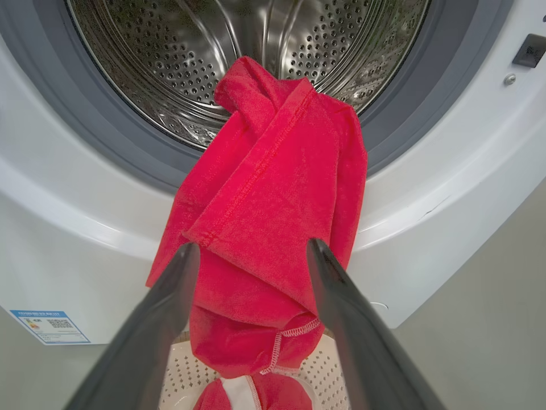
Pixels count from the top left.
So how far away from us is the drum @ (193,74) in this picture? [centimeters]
41.0 centimeters.

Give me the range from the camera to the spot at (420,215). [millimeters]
277 millimeters.

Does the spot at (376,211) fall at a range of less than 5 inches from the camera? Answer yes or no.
No.

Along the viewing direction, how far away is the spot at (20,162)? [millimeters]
181 millimeters.

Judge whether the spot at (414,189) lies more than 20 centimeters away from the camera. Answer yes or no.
Yes.

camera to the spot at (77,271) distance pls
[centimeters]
25.8 centimeters.

